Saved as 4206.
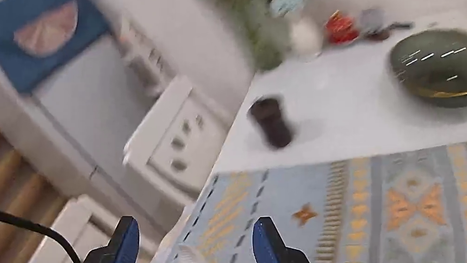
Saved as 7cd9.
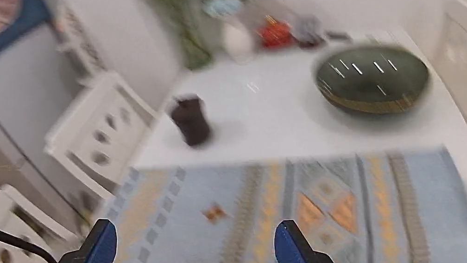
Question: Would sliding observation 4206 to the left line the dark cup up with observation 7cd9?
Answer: yes

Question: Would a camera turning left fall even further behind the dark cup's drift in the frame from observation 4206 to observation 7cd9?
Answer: no

